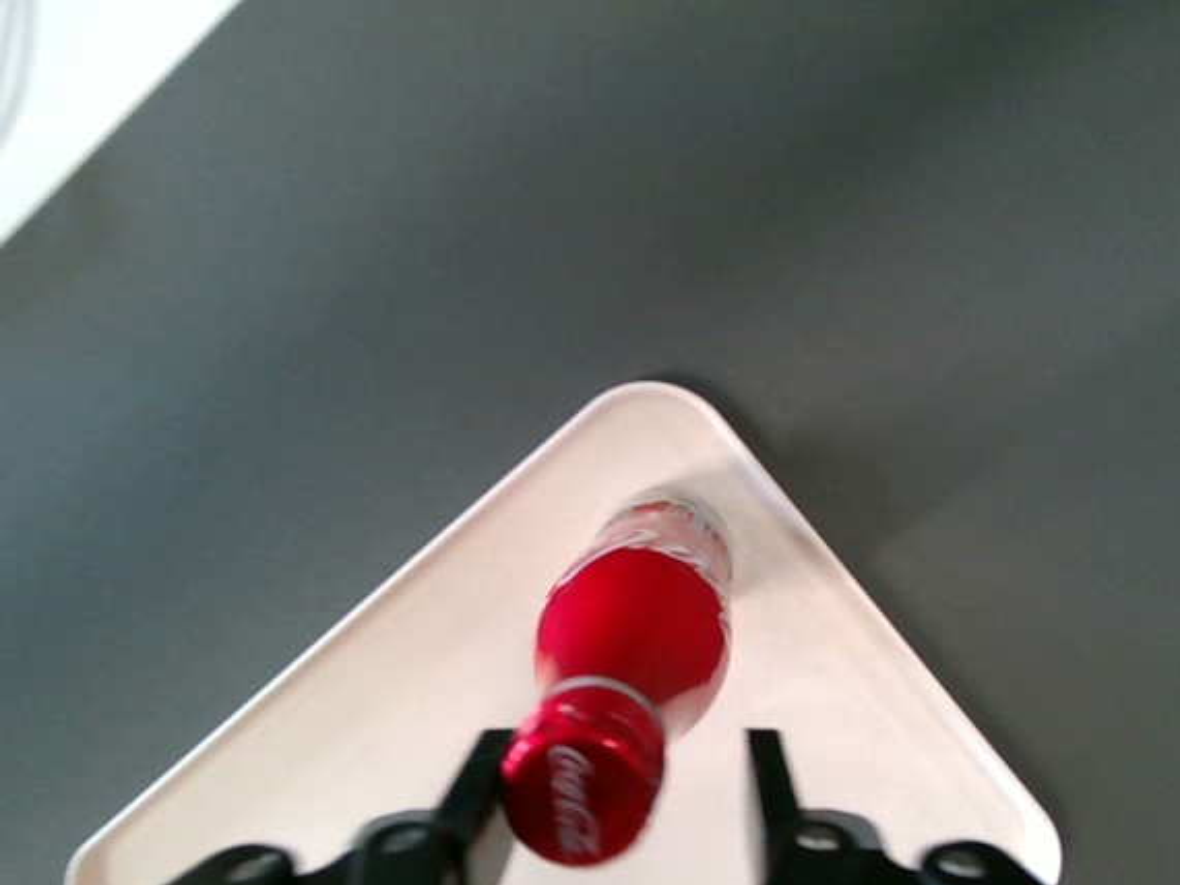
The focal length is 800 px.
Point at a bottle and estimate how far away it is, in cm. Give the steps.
Location: (635, 623)
Opposite edges: (535, 640), (694, 720)
Apparent size = sqrt((694 - 535)**2 + (720 - 640)**2) = 178 px
Actual size ~ 4.0 cm
Distance = focal length * actual size / apparent size = 800 * 4.0 / 178 = 18.0 cm
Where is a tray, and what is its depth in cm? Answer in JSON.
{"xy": [868, 685], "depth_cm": 31.2}
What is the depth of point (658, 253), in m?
0.302
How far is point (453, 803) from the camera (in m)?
0.122
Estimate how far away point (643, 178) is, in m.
0.299
